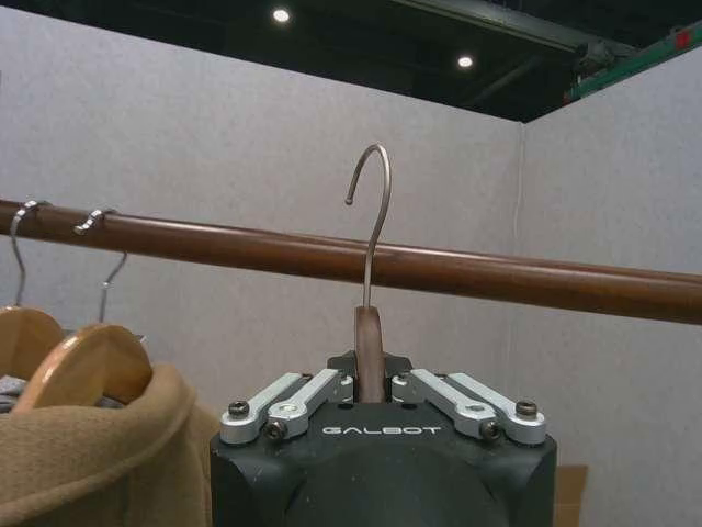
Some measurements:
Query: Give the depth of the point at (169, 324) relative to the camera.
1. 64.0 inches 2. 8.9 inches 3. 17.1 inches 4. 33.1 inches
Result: 4.
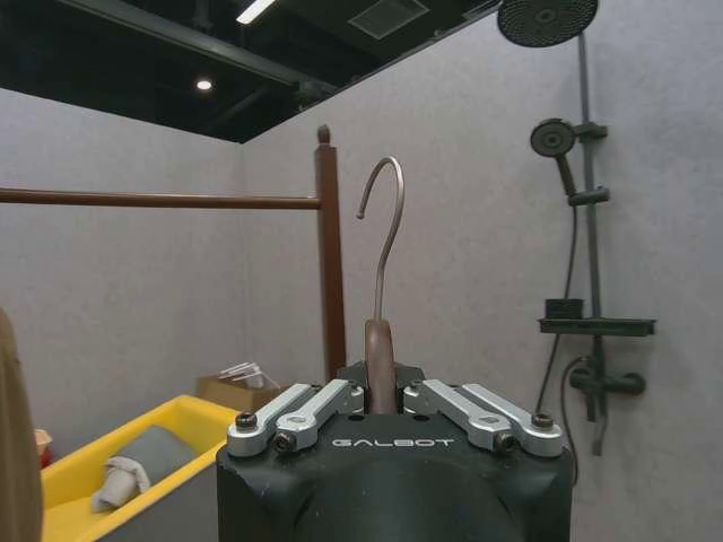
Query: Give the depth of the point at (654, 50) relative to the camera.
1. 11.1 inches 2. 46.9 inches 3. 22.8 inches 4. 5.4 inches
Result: 2.
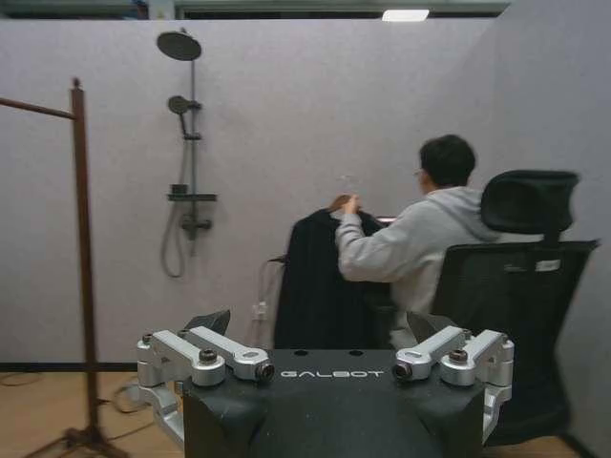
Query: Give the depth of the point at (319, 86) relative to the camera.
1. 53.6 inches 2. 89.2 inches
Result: 2.
